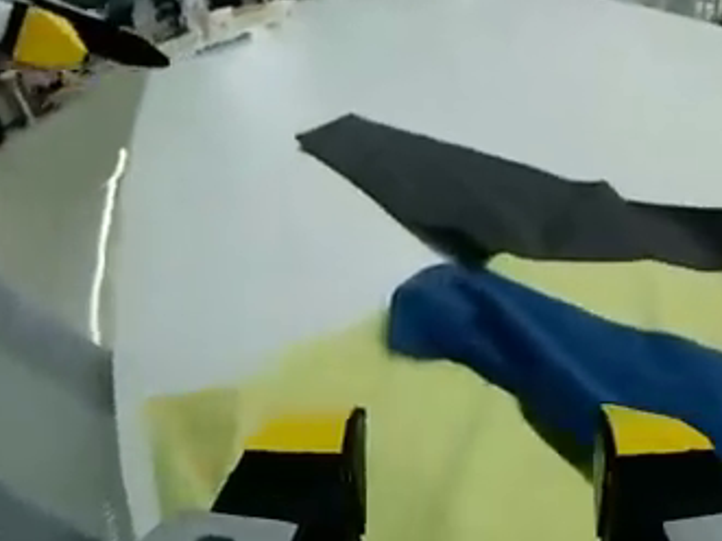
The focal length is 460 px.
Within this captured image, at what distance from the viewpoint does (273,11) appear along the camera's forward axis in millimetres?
1173

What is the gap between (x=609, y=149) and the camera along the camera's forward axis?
39.3 centimetres

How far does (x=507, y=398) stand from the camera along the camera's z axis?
8.96 inches

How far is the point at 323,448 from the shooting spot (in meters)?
0.093

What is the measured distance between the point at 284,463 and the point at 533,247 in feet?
0.876

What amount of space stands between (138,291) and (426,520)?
0.301 metres

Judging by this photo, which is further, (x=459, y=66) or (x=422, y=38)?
(x=422, y=38)

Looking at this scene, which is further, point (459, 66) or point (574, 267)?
point (459, 66)

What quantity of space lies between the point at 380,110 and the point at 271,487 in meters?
0.527

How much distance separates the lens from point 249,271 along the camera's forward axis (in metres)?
0.362

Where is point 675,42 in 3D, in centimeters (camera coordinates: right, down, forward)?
(55.3, -41.2, 61.8)

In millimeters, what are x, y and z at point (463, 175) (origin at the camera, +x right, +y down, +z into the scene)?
(90, -84, 396)

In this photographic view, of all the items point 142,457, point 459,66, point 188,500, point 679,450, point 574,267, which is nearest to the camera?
point 679,450

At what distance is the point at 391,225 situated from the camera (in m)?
0.370

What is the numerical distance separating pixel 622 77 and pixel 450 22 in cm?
46.4

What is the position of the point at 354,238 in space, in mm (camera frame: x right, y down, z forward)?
(-5, -25, 367)

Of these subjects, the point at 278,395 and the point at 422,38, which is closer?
the point at 278,395

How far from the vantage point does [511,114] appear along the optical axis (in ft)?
1.578

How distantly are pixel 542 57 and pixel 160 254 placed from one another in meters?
0.600

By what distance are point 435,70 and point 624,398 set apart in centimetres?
56.3

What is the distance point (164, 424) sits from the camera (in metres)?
0.265

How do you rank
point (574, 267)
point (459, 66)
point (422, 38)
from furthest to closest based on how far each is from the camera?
point (422, 38) > point (459, 66) > point (574, 267)

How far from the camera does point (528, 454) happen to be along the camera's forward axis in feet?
0.661
